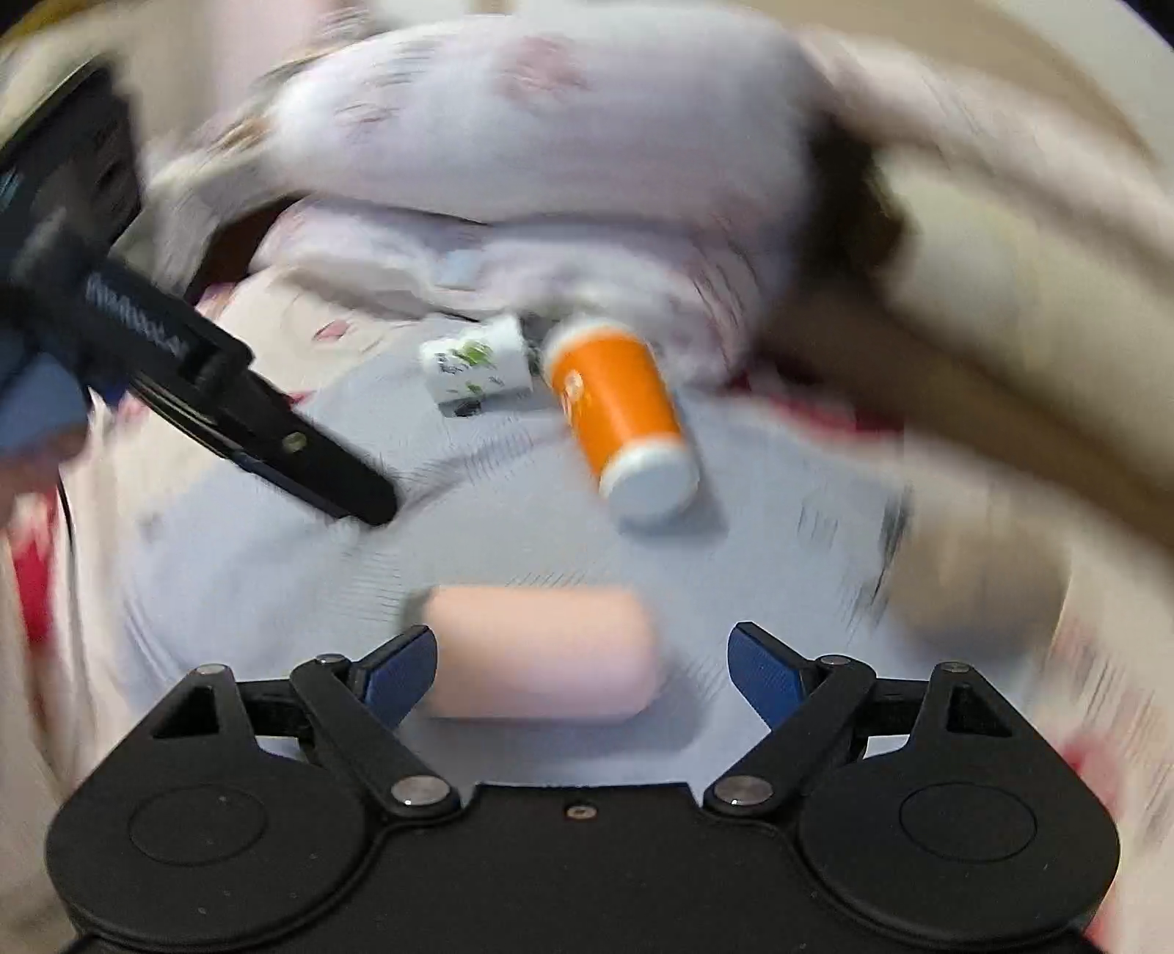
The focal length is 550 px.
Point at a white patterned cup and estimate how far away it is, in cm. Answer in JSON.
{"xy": [478, 364], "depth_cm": 40.4}
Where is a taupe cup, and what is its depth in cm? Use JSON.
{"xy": [976, 580], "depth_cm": 23.5}
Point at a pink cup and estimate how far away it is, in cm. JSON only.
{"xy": [536, 661], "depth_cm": 21.3}
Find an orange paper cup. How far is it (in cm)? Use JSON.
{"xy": [615, 403], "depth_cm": 33.7}
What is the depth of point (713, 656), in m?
0.282
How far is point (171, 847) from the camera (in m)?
0.038
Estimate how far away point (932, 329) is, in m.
0.402
